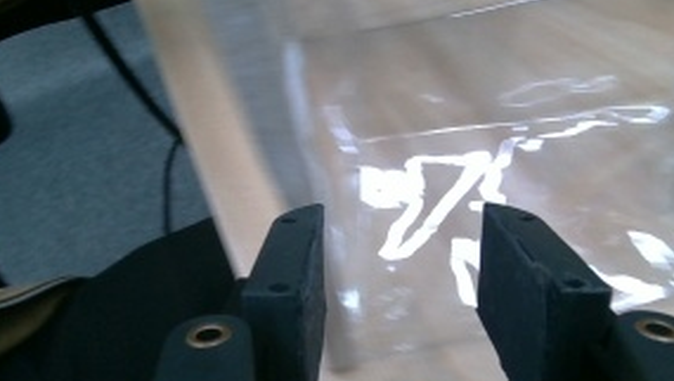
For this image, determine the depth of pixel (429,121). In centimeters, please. 25.6 cm.
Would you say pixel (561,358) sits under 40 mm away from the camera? No.
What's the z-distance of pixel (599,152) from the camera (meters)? 0.229 m.
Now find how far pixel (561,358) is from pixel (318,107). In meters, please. 0.218 m.
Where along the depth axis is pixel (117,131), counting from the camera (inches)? 49.9 in.
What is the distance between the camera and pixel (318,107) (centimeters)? 27.5 cm.
